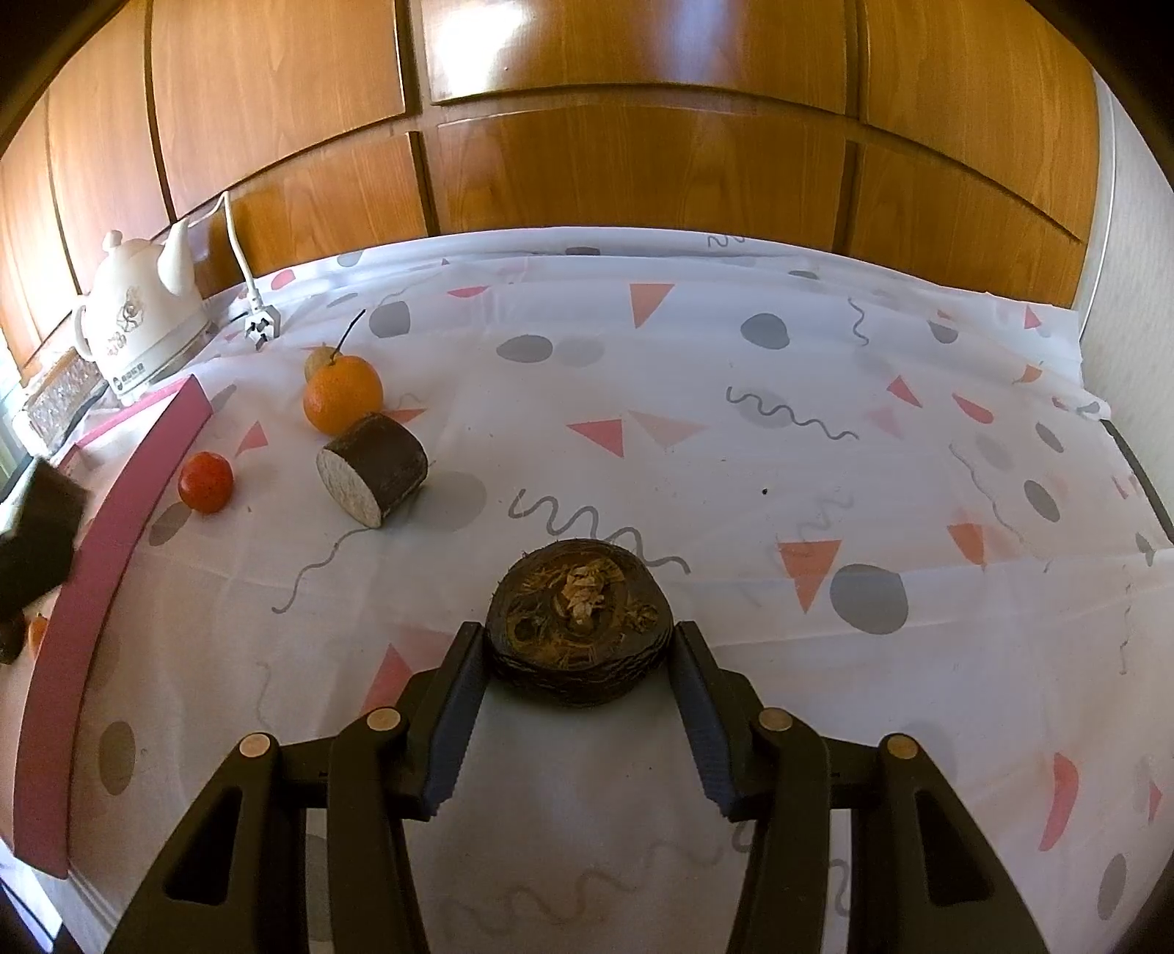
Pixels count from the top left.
1. Seen from the wrist camera, is moving the red fruit at pixel column 205, row 475 toward the dark round fruit at pixel column 580, row 621 a move to the right or to the left? Answer in JSON.
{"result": "right"}
2. Would a 3cm gap between the fingers be too small for the dark round fruit at pixel column 580, row 621? Answer in JSON.
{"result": true}
3. Where the orange at pixel column 344, row 392 currently is, that's where the dark round fruit at pixel column 580, row 621 should go; what's the move in the camera's left/right, up/down and forward/back directions? In centimetres, please. Positive means left and down and forward. Answer in JSON.
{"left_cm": 10.6, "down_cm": -7.9, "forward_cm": 7.6}
4. To drag the dark round fruit at pixel column 580, row 621 across to the red fruit at pixel column 205, row 475, does it go up or down in the image? Answer in JSON.
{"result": "up"}
5. To end up at the red fruit at pixel column 205, row 475, does the dark round fruit at pixel column 580, row 621 have to move farther from the camera or closer to it? Answer in JSON.
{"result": "farther"}
